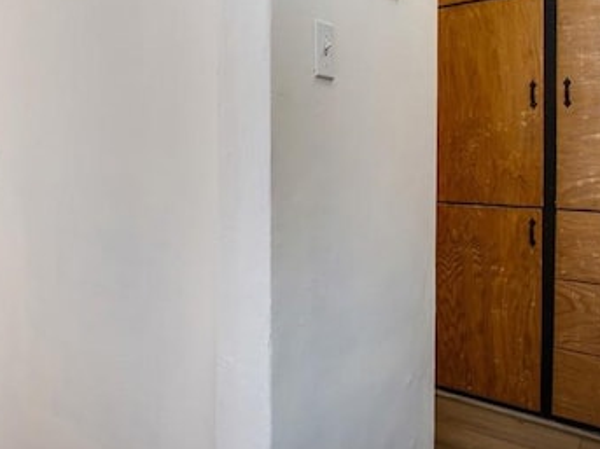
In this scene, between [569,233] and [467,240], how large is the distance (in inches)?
15.1

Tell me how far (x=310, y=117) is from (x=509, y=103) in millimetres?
1632

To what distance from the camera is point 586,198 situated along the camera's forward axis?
2364 millimetres

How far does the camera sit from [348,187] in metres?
1.25

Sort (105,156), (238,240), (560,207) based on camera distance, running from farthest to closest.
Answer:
(560,207)
(105,156)
(238,240)

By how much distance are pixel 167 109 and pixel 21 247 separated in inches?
28.6

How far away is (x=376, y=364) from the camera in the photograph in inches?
55.9

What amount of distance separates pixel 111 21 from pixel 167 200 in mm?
465

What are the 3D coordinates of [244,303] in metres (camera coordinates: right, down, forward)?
(-0.11, 0.14, 1.04)

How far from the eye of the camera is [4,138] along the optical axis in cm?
152

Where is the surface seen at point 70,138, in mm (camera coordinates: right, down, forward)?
(-596, -222, 1330)

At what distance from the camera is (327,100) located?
114 cm

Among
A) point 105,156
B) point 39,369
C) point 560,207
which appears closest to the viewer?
point 105,156

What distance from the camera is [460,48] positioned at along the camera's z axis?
2.53 m

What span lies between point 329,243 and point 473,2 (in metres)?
1.78

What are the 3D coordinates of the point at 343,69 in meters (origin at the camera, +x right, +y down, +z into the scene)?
(0.09, -0.34, 1.19)

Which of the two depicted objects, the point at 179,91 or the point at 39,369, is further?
the point at 39,369

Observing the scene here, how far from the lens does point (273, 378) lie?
1043 mm

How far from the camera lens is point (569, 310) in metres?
2.44

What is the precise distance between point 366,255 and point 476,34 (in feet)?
5.18

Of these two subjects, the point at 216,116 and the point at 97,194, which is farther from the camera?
the point at 97,194

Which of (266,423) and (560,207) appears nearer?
(266,423)

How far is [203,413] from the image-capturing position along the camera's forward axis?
3.76 feet
